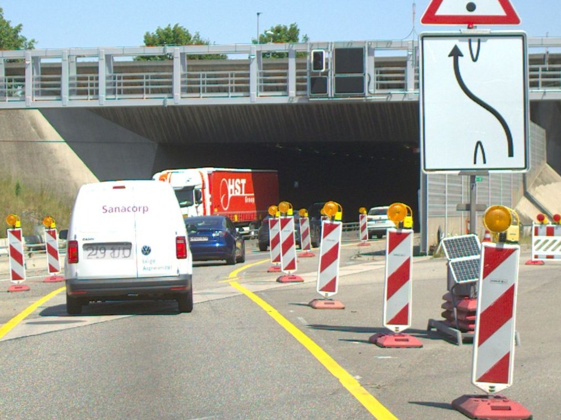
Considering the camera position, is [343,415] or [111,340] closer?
[343,415]

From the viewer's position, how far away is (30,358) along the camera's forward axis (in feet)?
61.2

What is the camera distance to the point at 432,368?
1809cm

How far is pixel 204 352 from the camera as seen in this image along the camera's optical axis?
1952cm

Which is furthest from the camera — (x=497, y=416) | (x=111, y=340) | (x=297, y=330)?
(x=297, y=330)

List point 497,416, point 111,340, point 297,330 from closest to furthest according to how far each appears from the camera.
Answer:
point 497,416
point 111,340
point 297,330

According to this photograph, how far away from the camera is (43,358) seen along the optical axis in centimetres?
1873

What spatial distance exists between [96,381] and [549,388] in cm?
393

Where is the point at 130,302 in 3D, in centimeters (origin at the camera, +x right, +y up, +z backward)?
(-203, -125, -2537)

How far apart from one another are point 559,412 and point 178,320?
10457 mm

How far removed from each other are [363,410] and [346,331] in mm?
8625

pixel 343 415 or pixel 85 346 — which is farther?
pixel 85 346

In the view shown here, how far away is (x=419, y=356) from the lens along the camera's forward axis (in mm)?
19495

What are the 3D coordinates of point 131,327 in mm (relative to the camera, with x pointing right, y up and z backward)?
(-1845, -1443, -23211)

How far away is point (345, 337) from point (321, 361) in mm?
3501

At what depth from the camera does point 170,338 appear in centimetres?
2133

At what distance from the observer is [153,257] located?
80.8 ft

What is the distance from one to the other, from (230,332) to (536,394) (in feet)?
23.8

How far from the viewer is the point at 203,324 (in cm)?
2407

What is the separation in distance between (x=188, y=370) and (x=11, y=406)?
342cm

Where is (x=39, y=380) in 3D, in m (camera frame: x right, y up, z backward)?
(-2.10, -1.47, -16.25)

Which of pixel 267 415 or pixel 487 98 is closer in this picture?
pixel 267 415

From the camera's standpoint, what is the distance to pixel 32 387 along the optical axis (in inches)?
618
